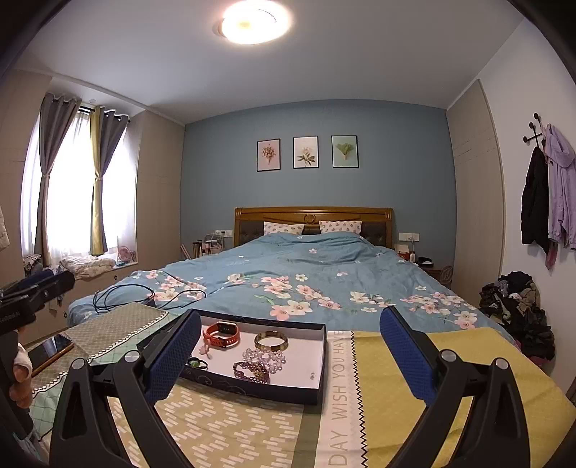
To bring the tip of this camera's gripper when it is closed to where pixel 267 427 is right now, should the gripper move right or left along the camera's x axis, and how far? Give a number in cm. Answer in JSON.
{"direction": "left", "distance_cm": 2.6}

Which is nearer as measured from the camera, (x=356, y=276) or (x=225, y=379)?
(x=225, y=379)

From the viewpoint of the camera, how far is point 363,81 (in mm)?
1753

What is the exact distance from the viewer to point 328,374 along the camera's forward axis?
0.296 m

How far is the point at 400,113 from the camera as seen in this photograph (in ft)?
6.742

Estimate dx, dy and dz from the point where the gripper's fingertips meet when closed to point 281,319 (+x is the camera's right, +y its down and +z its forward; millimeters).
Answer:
(-23, 166, 492)

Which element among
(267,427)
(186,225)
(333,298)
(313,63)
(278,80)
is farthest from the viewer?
(186,225)

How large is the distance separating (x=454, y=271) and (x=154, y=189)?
12.522 ft

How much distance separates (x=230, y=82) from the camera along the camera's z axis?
5.976 ft

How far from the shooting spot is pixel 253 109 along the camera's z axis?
2.473 meters

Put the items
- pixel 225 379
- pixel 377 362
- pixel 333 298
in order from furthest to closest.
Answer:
pixel 333 298 > pixel 377 362 > pixel 225 379

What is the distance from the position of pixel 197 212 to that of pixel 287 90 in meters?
1.952

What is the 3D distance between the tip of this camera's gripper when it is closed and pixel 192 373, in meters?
0.235

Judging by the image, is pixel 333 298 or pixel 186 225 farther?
pixel 186 225

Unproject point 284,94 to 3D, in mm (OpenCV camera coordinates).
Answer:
(-59, -1835, 2165)

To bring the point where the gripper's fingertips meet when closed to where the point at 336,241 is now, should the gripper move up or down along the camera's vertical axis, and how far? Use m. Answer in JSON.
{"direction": "up", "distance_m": 0.110}

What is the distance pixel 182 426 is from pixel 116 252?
9.252 feet

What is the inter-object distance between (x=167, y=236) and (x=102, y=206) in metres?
1.023

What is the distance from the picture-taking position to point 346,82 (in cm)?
182.5

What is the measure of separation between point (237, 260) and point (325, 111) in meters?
2.076

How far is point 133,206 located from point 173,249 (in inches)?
35.03

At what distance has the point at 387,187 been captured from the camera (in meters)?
2.230

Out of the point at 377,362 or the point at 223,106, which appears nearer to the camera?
the point at 377,362

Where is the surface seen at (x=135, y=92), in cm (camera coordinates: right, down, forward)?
(-169.9, -172.9, 151.6)

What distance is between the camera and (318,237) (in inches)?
84.18

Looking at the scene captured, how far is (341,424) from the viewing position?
0.192 metres

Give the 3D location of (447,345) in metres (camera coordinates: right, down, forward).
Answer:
(0.303, 0.184, 0.314)
